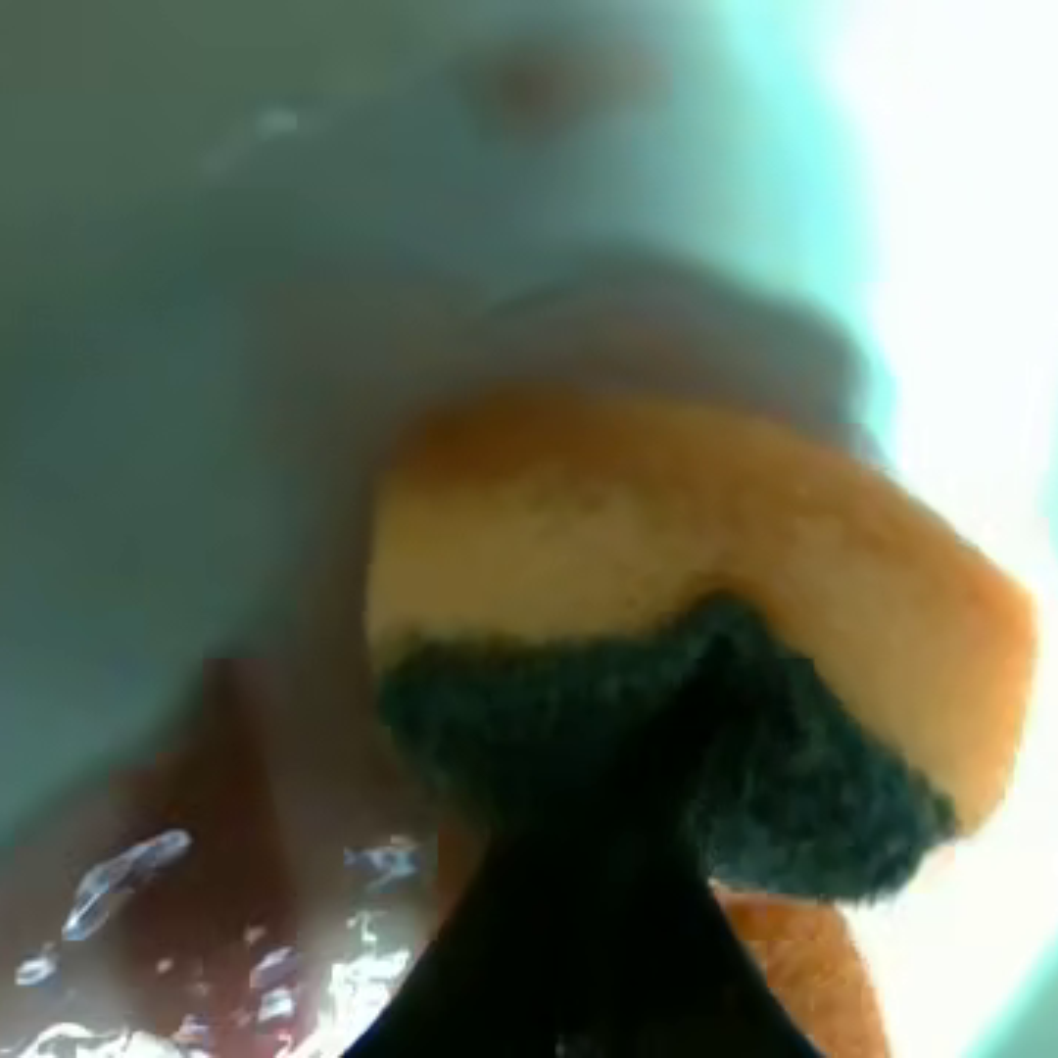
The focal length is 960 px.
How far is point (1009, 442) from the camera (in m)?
0.12
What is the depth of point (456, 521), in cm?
10.2
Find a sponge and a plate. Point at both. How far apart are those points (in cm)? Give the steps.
Sponge: pixel (627, 545), depth: about 10.3 cm
Plate: pixel (80, 251), depth: about 8.4 cm
Offset in the image plane: about 5.6 cm
Depth offset = 10.3 - 8.4 = 1.9 cm
Distance = sqrt(offset in the image plane^2 + depth offset^2) = sqrt(5.6^2 + 1.9^2) = 5.9 cm
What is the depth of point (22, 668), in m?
0.09
